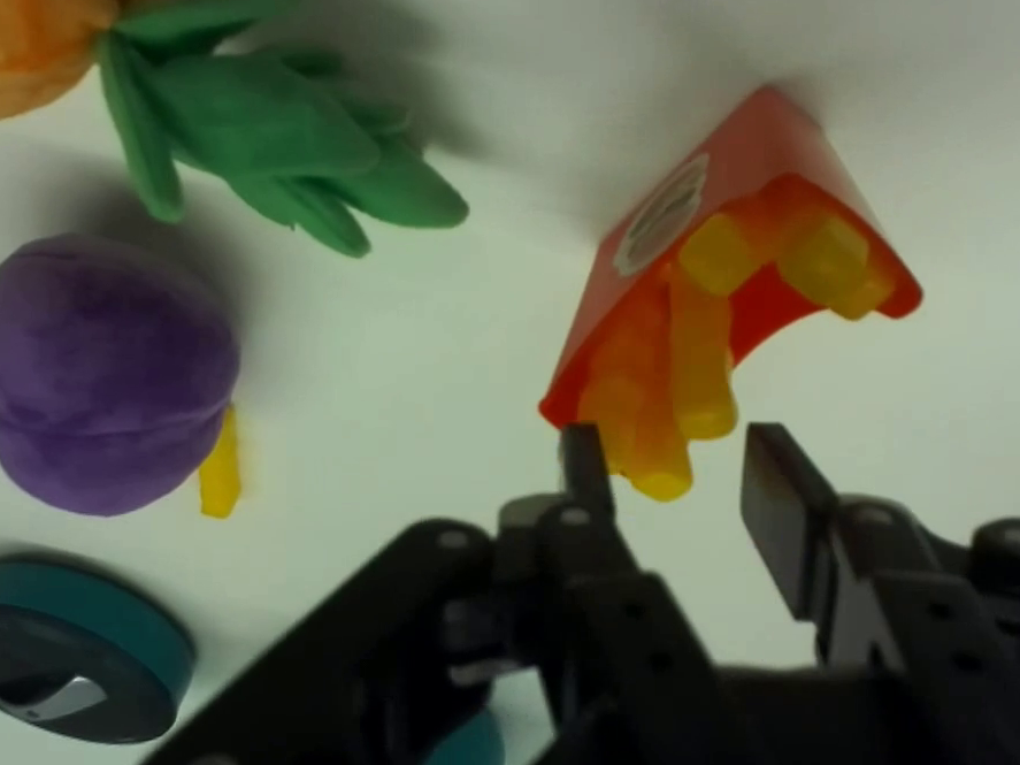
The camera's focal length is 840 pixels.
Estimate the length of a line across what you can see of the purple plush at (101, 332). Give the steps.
Physical size ≈ 7.8 cm
Edges: (83, 236), (136, 508)
Size in pixels = √((136 − 83)² + (508 − 236)²) = 277 px
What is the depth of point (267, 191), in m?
0.19
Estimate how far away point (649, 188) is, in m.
0.21
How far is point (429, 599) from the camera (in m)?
0.11
